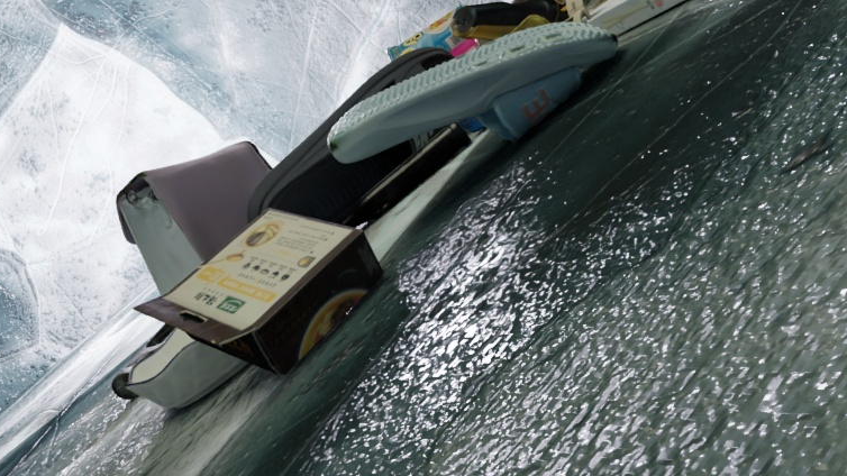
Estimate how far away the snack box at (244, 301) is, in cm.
70.0
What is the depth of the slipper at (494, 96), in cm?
79.6
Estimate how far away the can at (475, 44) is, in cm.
96.4
